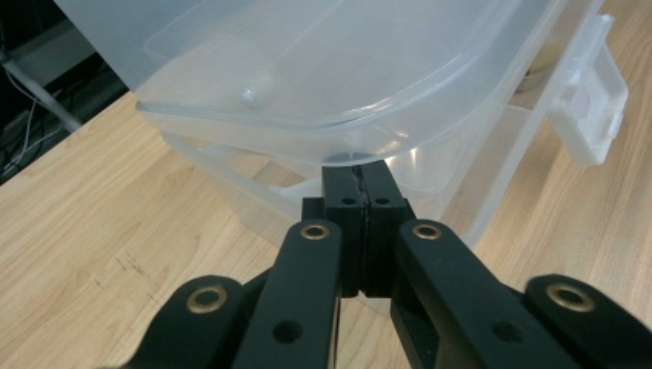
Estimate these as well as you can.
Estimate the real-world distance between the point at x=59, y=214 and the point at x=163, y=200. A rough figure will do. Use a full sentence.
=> The direct distance between the point at x=59, y=214 and the point at x=163, y=200 works out to 11 centimeters.
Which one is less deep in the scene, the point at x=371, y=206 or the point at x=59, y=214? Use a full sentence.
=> Weighing the point at x=371, y=206 against the point at x=59, y=214 for camera distance, the nearer is the point at x=371, y=206.
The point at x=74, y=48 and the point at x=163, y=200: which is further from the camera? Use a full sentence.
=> Looking at the point at x=74, y=48 and the point at x=163, y=200, the one further back is the point at x=74, y=48.
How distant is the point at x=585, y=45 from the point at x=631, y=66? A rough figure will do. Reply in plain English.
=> Straight-line distance, the point at x=631, y=66 to the point at x=585, y=45: 18 centimeters.
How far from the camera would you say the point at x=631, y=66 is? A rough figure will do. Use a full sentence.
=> Looking through the camera, the point at x=631, y=66 is about 29 centimeters away.
